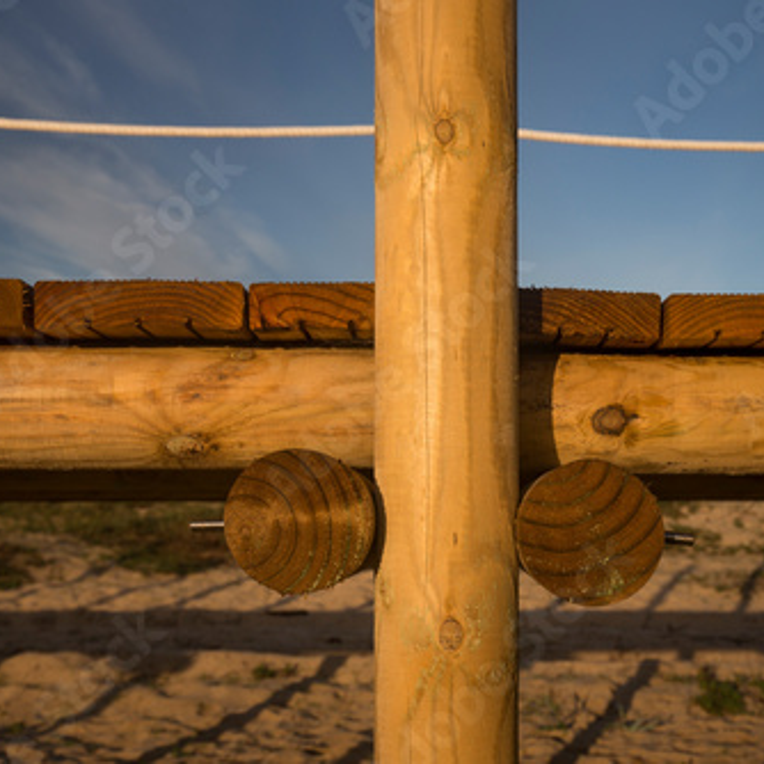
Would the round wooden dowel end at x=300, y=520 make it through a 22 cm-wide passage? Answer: Yes.
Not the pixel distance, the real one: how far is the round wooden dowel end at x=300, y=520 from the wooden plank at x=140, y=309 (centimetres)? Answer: 22.6
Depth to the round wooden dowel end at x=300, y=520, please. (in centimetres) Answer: 42.1
